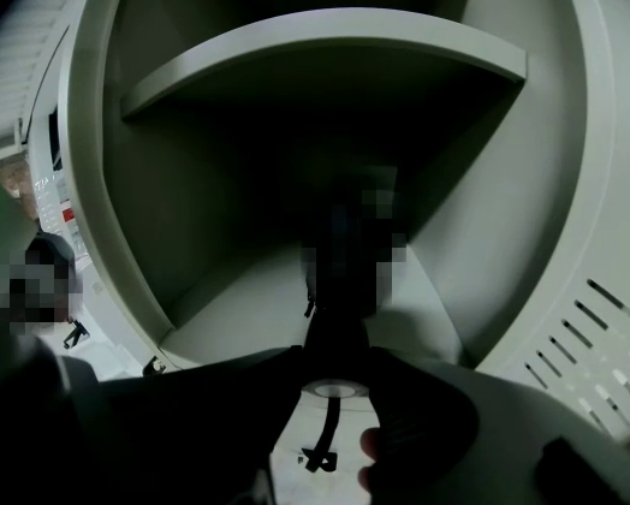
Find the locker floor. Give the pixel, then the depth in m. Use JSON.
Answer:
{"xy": [248, 301], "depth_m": 0.180}

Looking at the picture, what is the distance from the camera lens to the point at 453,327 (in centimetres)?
13.0

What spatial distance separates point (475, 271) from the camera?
0.360 feet

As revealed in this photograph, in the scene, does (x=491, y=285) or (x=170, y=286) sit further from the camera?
(x=170, y=286)

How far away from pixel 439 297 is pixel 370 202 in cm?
30.9

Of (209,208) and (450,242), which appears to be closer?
(450,242)

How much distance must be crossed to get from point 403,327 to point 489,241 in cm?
9.9

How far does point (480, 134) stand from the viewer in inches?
3.72

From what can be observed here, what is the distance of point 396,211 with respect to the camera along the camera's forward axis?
0.38 m

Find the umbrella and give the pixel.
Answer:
(345, 254)

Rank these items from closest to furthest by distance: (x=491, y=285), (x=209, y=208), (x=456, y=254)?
(x=491, y=285) → (x=456, y=254) → (x=209, y=208)

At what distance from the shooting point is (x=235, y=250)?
0.28 m

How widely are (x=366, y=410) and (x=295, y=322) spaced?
9.1 cm

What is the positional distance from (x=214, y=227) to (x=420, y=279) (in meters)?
0.28

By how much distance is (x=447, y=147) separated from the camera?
0.15m

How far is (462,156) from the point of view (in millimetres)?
125

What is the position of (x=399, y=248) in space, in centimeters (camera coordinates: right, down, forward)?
(13.7, -0.7, 27.4)

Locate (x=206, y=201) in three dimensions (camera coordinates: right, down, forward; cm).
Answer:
(-13.9, -6.5, 21.3)

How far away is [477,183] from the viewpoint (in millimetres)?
106
